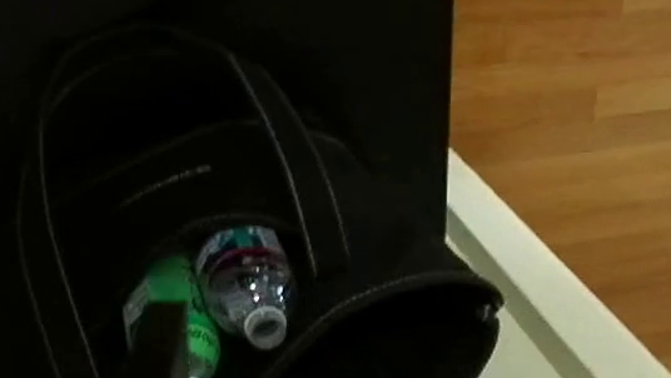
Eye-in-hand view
**Question:** Looking at this image, is the bottle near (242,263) too wide for a gripper whose fingers open to 1 inch?
**Answer:** yes

**Question:** left or right: which way should the bag near (175,150) move to be centred horizontally in the shot?
**Answer:** right

**Question:** On the screen, to get to the bottle, which vertical direction does the bag near (175,150) need to take?
**Answer:** down

